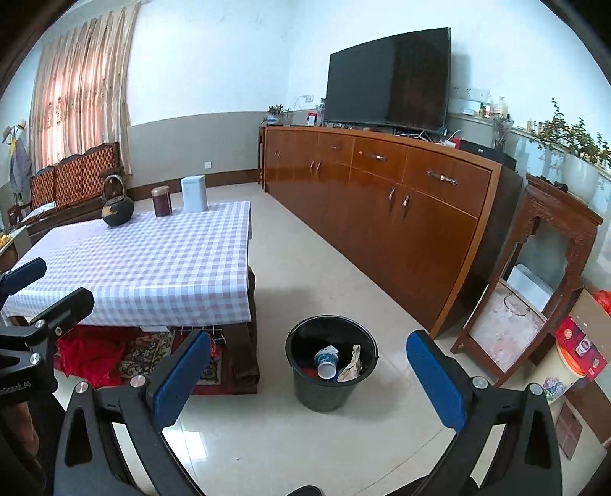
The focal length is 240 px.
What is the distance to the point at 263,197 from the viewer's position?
7.999 feet

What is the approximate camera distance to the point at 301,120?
2.299 meters

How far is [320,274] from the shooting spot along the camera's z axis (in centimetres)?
129.0

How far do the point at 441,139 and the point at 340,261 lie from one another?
0.928 metres

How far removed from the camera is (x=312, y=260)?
140.9 centimetres

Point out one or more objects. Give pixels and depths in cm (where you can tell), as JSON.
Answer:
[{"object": "TV", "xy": [390, 80], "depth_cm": 104.4}, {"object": "carved stand", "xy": [535, 290]}, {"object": "black trash bin", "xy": [331, 385], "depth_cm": 48.8}, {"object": "long wooden sideboard", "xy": [382, 206], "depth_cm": 106.5}]

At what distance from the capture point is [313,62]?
6.126 feet

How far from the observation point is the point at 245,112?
8.007 feet

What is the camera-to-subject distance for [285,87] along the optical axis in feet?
8.094

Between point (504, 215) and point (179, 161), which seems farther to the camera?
point (179, 161)

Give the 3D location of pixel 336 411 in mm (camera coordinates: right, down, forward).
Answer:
(89, 474, 640)

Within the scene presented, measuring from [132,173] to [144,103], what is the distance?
2.979ft

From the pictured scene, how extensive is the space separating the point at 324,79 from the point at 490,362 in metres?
2.589

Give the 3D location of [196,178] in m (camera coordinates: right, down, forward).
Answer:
(-0.386, -0.292, 0.708)

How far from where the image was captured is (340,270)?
133.7 cm

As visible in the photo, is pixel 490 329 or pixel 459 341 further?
pixel 459 341

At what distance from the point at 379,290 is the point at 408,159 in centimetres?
67.5

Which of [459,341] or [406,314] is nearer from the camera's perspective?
[459,341]
